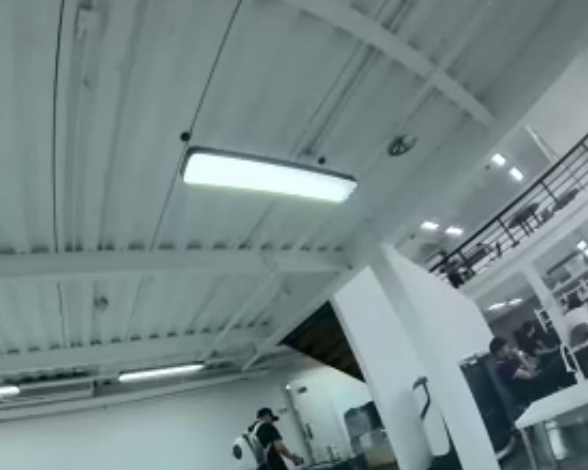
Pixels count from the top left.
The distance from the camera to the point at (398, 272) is 3082 mm.
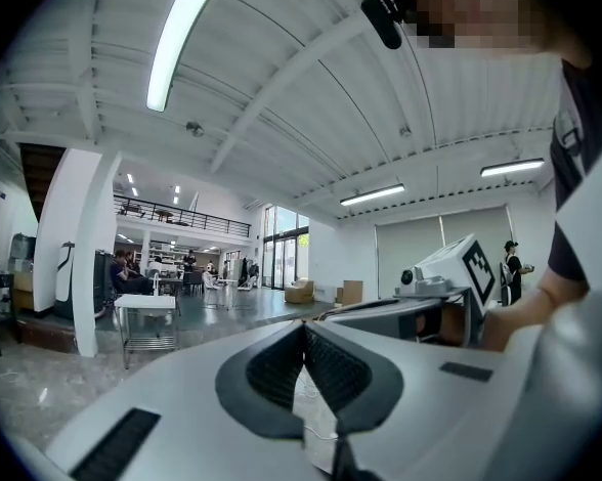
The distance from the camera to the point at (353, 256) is 4338 mm.
